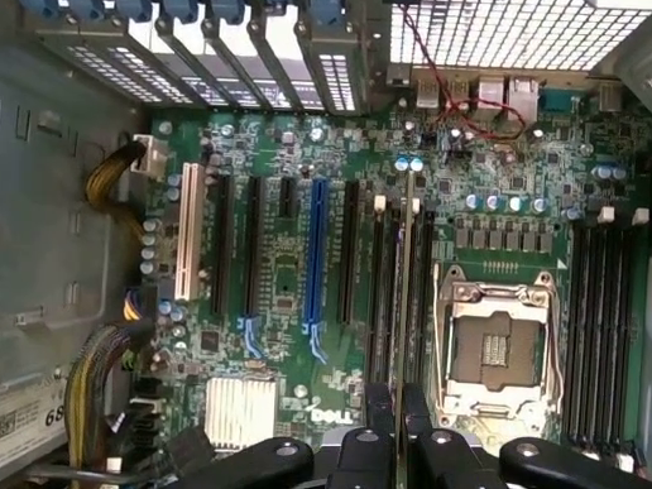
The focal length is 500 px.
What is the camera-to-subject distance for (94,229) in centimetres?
29.1

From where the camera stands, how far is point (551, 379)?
0.30m

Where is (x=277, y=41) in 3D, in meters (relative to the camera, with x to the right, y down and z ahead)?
(-0.021, -0.090, 0.223)

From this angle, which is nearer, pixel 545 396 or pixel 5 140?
pixel 5 140

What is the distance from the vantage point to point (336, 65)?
236 mm

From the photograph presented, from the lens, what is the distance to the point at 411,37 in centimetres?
24.6

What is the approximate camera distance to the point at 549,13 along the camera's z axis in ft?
0.68

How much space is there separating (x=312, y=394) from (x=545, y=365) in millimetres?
146

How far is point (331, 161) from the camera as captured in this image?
32.0cm

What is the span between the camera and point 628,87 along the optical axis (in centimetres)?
28.0

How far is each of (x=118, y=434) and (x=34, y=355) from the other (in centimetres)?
7.8

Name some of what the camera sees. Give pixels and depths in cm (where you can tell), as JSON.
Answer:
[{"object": "CPU socket", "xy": [494, 353], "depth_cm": 30.1}, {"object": "ram", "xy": [402, 277]}]

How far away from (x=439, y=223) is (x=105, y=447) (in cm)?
22.6

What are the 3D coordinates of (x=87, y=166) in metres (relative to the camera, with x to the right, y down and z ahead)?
(-0.131, -0.043, 0.281)

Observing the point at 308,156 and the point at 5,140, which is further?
the point at 308,156

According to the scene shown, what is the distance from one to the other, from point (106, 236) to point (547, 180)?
0.889 feet

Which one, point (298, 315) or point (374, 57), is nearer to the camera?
point (374, 57)

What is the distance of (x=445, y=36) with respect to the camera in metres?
0.24
